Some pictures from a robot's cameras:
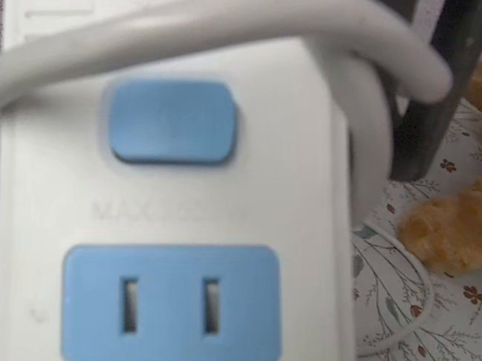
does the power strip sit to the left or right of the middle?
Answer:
Left.
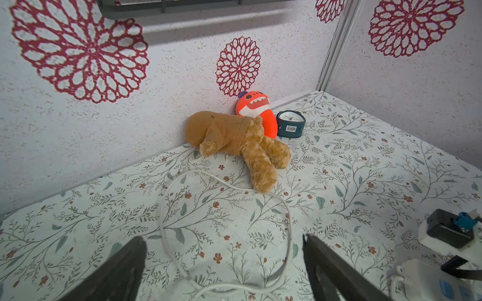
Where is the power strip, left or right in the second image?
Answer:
Right.
